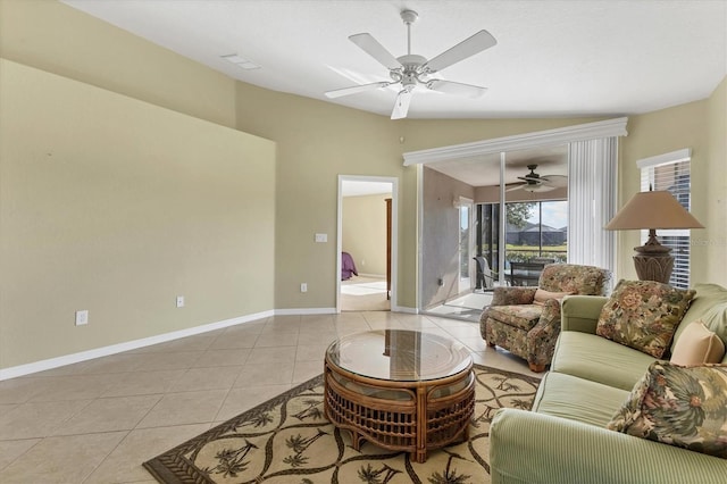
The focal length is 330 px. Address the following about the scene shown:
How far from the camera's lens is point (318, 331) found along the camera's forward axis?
417 cm

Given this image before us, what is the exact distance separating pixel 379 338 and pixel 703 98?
13.7 feet

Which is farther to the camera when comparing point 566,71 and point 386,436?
point 566,71

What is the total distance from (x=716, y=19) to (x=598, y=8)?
81cm

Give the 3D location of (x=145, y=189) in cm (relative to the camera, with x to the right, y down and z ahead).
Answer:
(-237, -57, 363)

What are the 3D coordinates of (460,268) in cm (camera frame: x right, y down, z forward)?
(177, 49, 608)

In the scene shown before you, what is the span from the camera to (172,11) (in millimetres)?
3186

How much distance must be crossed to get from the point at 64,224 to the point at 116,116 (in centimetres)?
118

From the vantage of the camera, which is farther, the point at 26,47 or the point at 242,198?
the point at 242,198

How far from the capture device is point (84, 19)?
3.41m

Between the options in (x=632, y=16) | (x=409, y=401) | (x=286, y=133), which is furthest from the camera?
(x=286, y=133)

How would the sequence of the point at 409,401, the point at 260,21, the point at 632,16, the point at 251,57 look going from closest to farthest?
the point at 409,401
the point at 632,16
the point at 260,21
the point at 251,57

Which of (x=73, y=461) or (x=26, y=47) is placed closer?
(x=73, y=461)

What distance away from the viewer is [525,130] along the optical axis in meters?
4.52

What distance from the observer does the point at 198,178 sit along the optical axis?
4090 mm

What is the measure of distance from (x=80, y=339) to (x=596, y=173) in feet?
19.4

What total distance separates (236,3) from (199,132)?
169cm

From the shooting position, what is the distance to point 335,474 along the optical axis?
5.48 feet

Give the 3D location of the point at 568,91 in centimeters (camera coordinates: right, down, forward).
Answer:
(220, -162, 359)

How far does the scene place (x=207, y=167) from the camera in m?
4.17

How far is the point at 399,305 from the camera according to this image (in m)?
5.32

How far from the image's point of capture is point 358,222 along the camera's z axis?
32.1 feet

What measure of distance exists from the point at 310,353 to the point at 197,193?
2392mm
